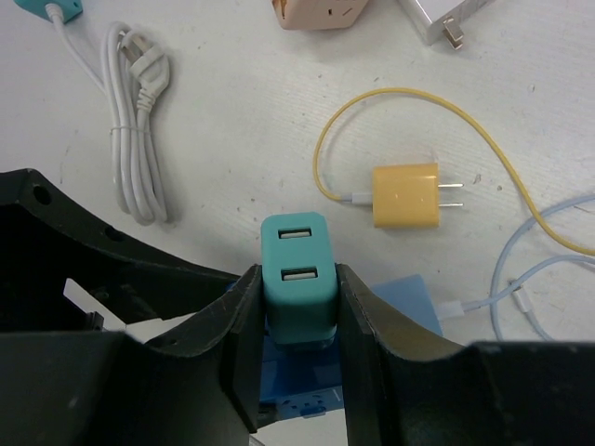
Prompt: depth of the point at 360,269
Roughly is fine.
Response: 0.27 m.

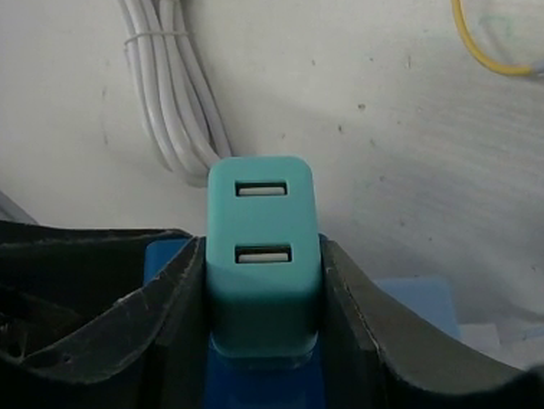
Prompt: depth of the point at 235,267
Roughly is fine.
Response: 0.12 m.

